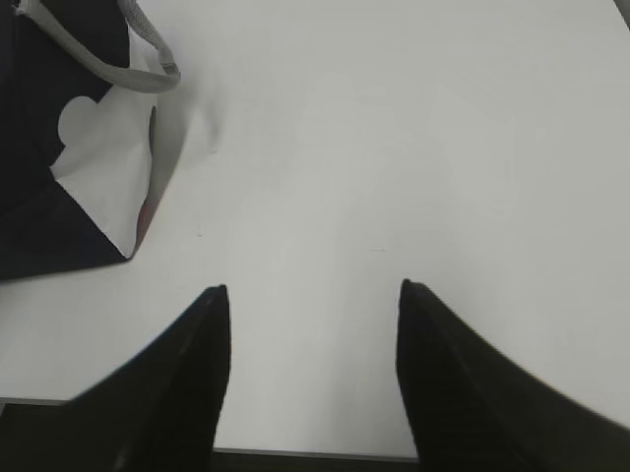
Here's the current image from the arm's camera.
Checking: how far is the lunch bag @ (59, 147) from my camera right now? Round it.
34 cm.
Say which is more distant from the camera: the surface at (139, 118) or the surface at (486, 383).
The surface at (139, 118).
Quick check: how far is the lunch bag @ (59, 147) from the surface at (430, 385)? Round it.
33 cm.
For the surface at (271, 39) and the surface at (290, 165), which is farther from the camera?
The surface at (271, 39).
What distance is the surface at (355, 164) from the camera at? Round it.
46 cm.
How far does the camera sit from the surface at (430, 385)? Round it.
9 cm.
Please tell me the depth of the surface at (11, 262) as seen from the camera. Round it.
38 cm.
